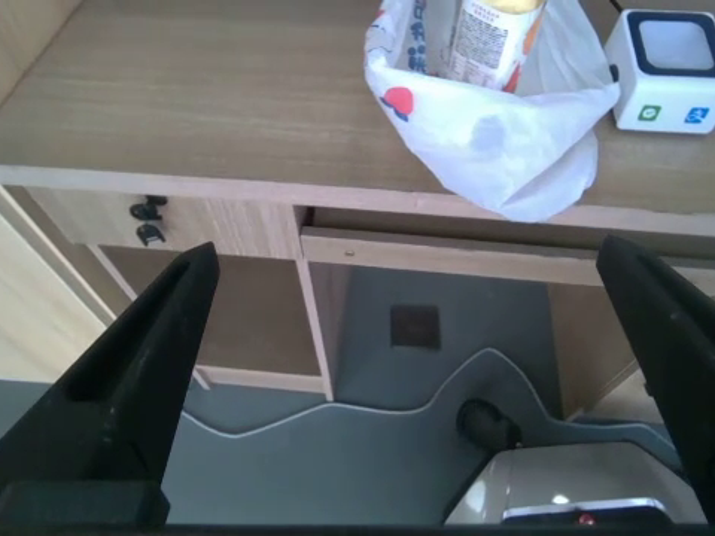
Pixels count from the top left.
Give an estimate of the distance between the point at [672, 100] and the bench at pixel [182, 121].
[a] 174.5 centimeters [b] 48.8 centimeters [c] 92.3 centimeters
b
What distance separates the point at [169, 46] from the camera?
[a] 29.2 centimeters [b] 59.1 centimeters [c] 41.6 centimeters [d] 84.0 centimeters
b
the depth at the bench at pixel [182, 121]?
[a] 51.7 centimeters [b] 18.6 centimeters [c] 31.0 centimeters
a
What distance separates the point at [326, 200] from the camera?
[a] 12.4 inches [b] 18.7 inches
b
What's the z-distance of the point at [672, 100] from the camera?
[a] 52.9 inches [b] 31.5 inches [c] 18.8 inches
c
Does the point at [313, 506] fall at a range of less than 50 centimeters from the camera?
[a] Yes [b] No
b
